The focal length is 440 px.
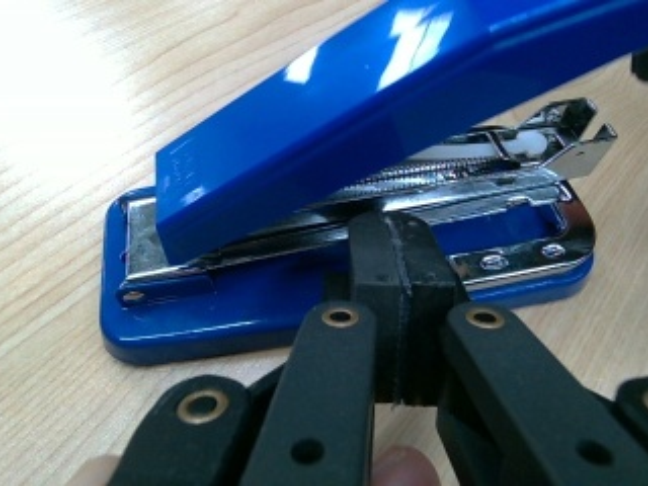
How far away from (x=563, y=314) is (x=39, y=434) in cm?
13.5

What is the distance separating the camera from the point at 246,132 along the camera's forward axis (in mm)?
84

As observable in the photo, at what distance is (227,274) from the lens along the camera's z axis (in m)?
0.110

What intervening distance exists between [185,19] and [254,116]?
144 millimetres

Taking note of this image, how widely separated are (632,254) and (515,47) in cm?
9.9

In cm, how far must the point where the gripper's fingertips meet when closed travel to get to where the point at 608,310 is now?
6.9

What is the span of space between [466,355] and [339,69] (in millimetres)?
55

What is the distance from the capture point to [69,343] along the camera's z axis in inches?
4.37

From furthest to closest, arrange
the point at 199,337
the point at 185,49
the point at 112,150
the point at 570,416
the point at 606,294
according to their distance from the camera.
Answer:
the point at 185,49 > the point at 112,150 > the point at 606,294 > the point at 199,337 > the point at 570,416

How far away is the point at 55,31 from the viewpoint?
0.185 metres

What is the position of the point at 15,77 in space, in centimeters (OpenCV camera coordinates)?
(-11.5, -6.2, 16.7)

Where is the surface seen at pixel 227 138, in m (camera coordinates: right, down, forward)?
(-0.018, -0.020, 0.084)

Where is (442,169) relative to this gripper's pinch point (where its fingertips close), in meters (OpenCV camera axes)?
(0.017, -0.027, 0.001)

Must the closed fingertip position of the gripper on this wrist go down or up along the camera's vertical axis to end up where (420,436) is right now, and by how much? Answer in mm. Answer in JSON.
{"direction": "down", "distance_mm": 37}

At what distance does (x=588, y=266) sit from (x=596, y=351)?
23 mm

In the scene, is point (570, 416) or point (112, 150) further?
point (112, 150)

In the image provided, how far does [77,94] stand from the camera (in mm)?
164

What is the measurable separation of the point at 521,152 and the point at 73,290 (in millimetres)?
125

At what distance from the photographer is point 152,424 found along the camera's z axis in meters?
0.055

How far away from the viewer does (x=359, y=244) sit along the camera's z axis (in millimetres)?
85

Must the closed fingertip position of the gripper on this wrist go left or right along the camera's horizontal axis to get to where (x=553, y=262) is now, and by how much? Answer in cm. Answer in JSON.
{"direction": "right", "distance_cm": 4.7}

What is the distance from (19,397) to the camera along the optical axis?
10.3cm

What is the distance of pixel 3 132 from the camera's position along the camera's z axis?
151mm

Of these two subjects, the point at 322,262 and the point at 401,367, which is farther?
the point at 322,262

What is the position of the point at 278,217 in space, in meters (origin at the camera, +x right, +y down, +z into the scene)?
(-0.009, -0.005, 0.084)

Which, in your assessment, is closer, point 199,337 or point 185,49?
point 199,337

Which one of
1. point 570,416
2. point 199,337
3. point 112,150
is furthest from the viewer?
point 112,150
